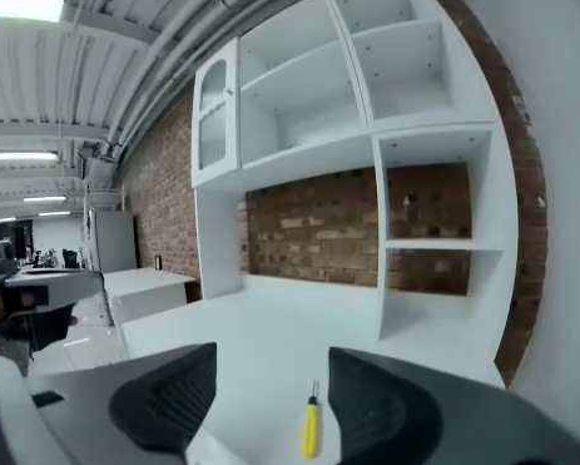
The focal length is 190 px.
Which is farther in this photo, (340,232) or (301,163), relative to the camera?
(340,232)

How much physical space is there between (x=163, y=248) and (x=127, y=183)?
1845 millimetres

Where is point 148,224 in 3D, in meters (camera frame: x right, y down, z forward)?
(-1.626, -0.125, 1.857)

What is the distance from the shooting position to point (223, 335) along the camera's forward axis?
46.8 centimetres

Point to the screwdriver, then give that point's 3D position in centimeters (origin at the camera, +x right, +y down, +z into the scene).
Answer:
(310, 428), at (3.4, 27.1, 18.4)

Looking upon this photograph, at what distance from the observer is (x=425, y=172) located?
0.59m

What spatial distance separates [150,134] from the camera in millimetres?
1843

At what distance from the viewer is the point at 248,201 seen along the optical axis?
3.351 feet

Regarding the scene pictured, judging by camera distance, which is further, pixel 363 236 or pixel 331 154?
pixel 363 236

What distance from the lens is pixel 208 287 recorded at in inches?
30.99

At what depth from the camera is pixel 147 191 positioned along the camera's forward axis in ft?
6.11

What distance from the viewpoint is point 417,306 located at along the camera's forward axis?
20.80 inches

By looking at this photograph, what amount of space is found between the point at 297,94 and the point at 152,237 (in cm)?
201.9

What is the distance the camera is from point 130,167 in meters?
2.31

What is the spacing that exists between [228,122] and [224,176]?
199 millimetres

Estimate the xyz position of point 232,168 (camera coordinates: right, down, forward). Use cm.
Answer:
(-19.2, -22.0, 61.4)

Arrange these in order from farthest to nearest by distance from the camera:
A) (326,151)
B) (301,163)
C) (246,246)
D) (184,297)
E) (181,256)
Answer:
(181,256)
(184,297)
(246,246)
(301,163)
(326,151)

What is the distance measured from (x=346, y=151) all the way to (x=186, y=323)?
72.9 centimetres
